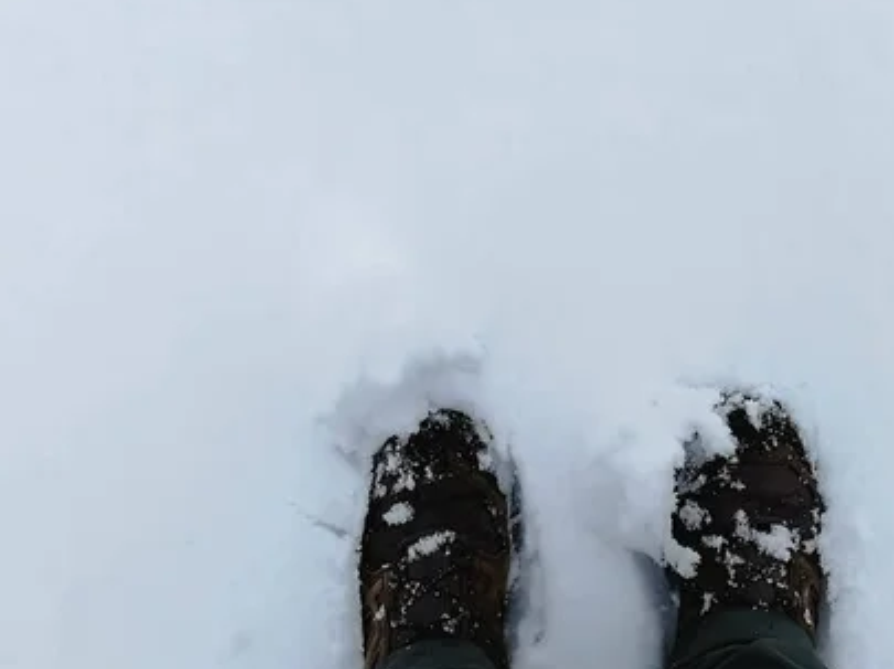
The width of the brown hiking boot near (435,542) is 10.4 cm.
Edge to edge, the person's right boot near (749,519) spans 10.5 cm.
